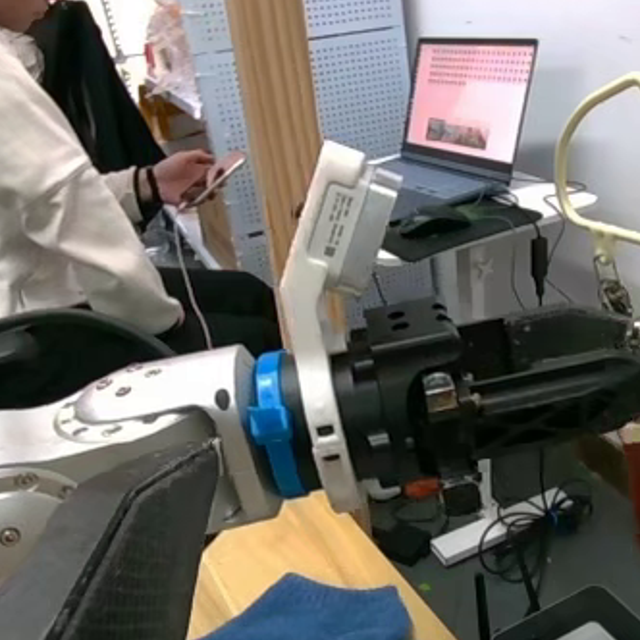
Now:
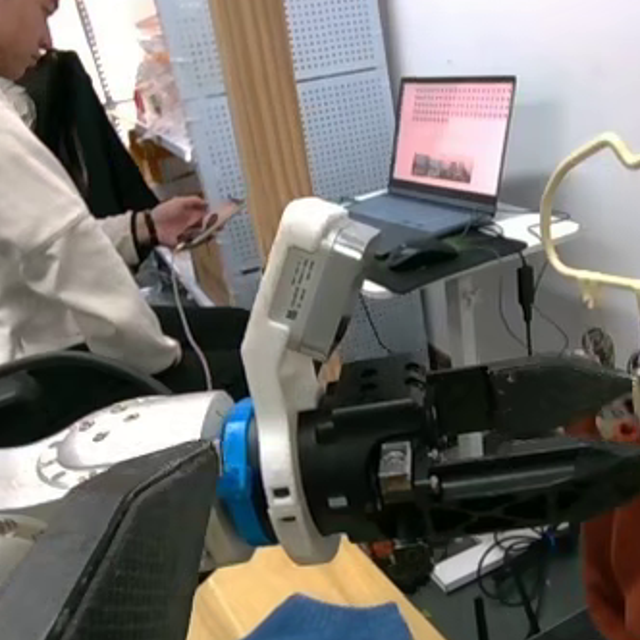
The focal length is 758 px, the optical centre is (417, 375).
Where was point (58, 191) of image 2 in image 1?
[61, 140]
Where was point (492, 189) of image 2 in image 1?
[508, 157]
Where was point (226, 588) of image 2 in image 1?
[220, 565]
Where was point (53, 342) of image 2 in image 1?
[53, 298]
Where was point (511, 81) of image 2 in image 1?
[533, 45]
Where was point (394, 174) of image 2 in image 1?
[407, 138]
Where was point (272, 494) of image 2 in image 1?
moved
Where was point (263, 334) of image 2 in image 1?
moved
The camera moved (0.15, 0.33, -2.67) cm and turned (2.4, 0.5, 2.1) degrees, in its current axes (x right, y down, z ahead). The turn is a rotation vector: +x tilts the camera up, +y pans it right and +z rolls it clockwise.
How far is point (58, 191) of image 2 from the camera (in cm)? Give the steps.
Match in image 1: (61, 140)
Lens distortion: small
Without the rotation = (61, 140) rotated by (-2.4, -0.5, -2.1) degrees = (49, 187)
Shift in x = 49 − 58 = -9 px, too small to triangulate
Depth ≈ 95.9 cm
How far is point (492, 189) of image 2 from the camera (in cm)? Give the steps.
Match in image 1: (508, 157)
Lens distortion: small
Without the rotation = (508, 157) rotated by (-2.4, -0.5, -2.1) degrees = (493, 188)
Shift in x = 493 − 492 = 1 px, too small to triangulate
Depth ≈ 135.3 cm
